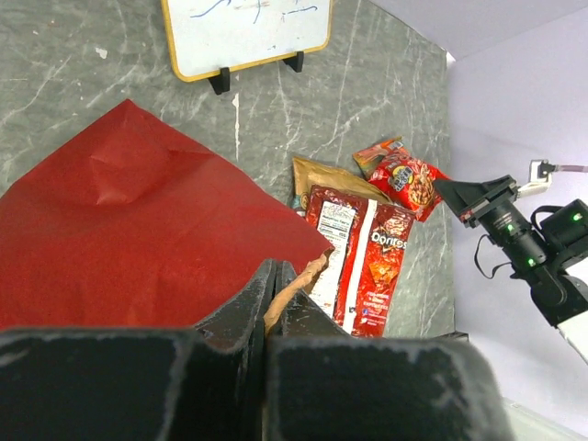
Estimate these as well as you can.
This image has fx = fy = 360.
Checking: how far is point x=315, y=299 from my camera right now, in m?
0.530 meters

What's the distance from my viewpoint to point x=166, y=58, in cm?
46.2 centimeters

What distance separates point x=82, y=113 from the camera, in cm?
40.0 centimeters

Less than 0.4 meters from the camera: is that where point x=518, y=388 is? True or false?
false

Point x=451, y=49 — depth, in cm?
89.7 centimeters

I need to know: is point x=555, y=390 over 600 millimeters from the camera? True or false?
true

